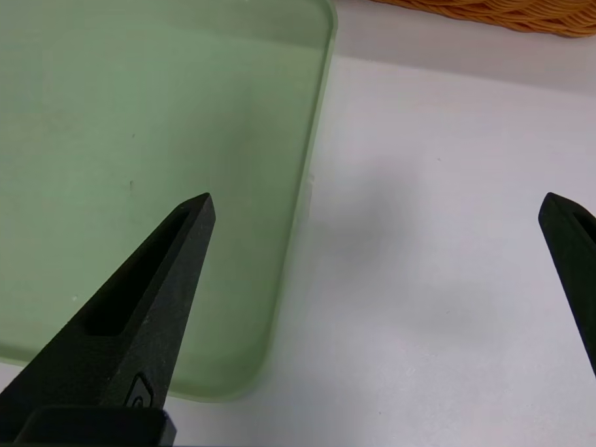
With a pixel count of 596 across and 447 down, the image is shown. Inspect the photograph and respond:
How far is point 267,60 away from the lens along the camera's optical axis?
283 mm

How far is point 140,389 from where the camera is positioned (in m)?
0.077

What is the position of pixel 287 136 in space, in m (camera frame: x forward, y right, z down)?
(0.272, -0.006, -0.055)

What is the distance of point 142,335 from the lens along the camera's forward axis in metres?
0.078

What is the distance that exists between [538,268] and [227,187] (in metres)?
0.197

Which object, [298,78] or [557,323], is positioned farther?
[298,78]

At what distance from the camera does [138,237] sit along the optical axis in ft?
0.879

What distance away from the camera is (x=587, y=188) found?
24.8cm

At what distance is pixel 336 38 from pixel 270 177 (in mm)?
105

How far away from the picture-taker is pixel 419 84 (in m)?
0.271

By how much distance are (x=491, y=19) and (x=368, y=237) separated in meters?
0.167

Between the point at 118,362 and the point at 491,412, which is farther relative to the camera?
the point at 491,412

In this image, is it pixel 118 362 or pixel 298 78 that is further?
pixel 298 78

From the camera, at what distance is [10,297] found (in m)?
0.268

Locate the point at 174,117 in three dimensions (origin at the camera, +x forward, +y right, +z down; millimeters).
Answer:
(281, -79, -68)

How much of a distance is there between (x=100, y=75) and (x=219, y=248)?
0.142 meters

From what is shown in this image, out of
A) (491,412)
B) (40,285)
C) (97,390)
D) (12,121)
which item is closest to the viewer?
(97,390)

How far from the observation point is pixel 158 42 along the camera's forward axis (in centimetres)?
29.2

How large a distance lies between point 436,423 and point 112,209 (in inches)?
9.12

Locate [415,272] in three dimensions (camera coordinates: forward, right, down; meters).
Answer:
(0.249, 0.071, 0.030)

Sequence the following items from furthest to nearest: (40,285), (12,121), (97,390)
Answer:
(12,121), (40,285), (97,390)

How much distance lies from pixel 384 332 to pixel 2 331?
0.736ft

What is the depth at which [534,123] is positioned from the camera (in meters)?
0.259
